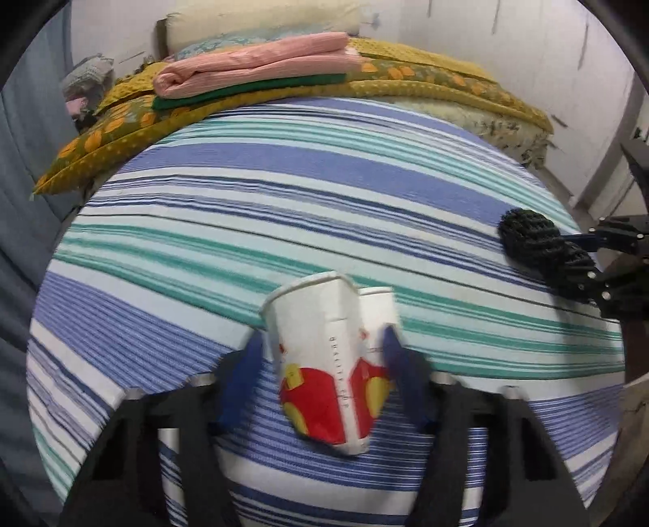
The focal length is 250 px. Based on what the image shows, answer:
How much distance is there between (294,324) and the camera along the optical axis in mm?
109

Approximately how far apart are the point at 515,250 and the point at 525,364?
92 mm

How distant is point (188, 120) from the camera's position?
27.9 cm

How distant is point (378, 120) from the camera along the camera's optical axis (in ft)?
0.98

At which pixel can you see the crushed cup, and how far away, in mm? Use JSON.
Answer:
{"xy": [329, 365], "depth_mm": 98}

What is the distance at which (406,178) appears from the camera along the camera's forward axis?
0.710ft

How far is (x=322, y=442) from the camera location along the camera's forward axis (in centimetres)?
9.8

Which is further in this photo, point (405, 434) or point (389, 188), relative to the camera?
point (389, 188)

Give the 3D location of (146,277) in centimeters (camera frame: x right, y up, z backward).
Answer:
(-12.4, -0.4, -14.2)

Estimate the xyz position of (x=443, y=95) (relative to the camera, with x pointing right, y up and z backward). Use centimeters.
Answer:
(29.8, 43.9, -45.2)

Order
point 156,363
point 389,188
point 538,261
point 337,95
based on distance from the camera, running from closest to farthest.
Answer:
1. point 156,363
2. point 538,261
3. point 389,188
4. point 337,95

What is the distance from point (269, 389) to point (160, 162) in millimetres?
274

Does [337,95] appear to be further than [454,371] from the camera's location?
Yes

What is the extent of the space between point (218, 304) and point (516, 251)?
223mm

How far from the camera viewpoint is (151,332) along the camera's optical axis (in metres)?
0.12

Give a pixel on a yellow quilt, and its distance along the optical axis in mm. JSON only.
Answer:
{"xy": [426, 81], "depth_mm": 418}

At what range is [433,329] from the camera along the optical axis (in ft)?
0.44

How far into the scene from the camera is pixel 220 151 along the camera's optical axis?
0.23 metres

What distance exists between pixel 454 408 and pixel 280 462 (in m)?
0.08
